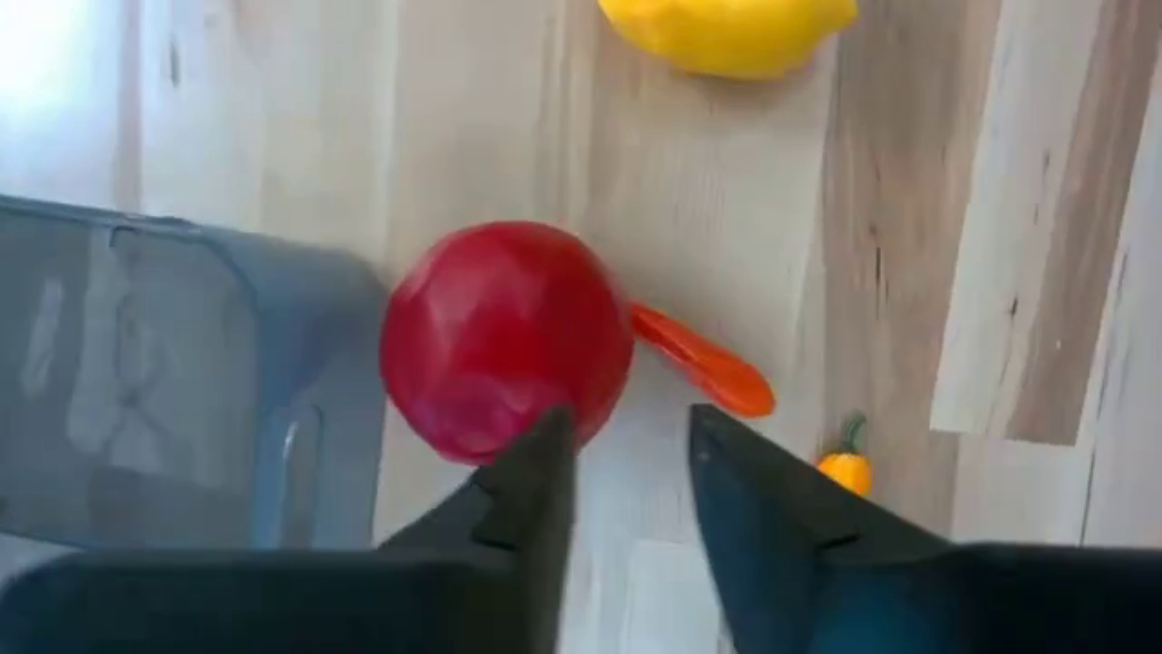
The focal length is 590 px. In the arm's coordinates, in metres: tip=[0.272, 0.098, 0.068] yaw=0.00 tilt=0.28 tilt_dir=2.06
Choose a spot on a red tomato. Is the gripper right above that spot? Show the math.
Red tomato: pixel (500, 336)
Spot straight below the gripper: (651, 366)
Error right in the image ≈ -0.033 m
Error up in the image ≈ 0.016 m
Image right, in the arm's axes = (cos(yaw), sin(yaw)) = (cos(0.00), sin(0.00)) = (1.000, 0.000)
Image up, in the arm's axes = (-sin(yaw), cos(yaw)) = (0.000, 1.000)
Move = error right × image right + error up × image up = -0.033 × (1.000, 0.000) + 0.016 × (0.000, 1.000) = (-0.033, 0.016) m
New position = tip + move = (0.272, 0.098) + (-0.033, 0.016) = (0.239, 0.114) m
Distance to move = √((-0.033)² + 0.016²) = 0.037 m
Lined up (within 0.02 m)? 0.037 ≥ 0.02, so no
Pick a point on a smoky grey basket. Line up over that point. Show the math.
Smoky grey basket: pixel (146, 382)
Spot straight below the gripper: (651, 366)
Error right in the image ≈ -0.177 m
Error up in the image ≈ -0.008 m
Image right, in the arm's axes = (cos(yaw), sin(yaw)) = (cos(0.00), sin(0.00)) = (1.000, 0.000)
Image up, in the arm's axes = (-sin(yaw), cos(yaw)) = (0.000, 1.000)
Move = error right × image right + error up × image up = -0.177 × (1.000, 0.000) + (-0.008) × (0.000, 1.000) = (-0.177, -0.008) m
New position = tip + move = (0.272, 0.098) + (-0.177, -0.008) = (0.095, 0.090) m
Distance to move = √((-0.177)² + (-0.008)²) = 0.177 m
Lined up before the move (within 0.02 m)? 0.177 ≥ 0.02, so no
